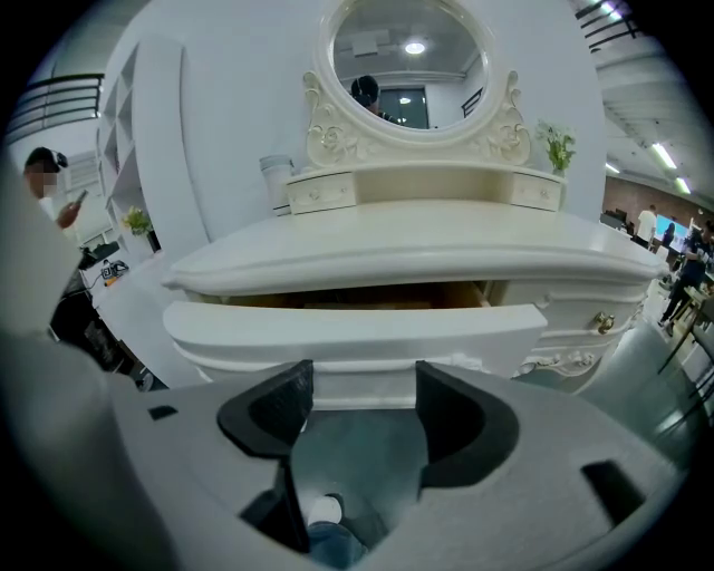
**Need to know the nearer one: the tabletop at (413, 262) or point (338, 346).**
point (338, 346)

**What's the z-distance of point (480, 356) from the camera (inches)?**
3.6 in

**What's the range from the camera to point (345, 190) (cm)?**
36.0 cm

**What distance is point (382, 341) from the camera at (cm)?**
9.6 cm

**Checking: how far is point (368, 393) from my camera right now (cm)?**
10.0 cm

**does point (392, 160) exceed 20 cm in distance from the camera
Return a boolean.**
true

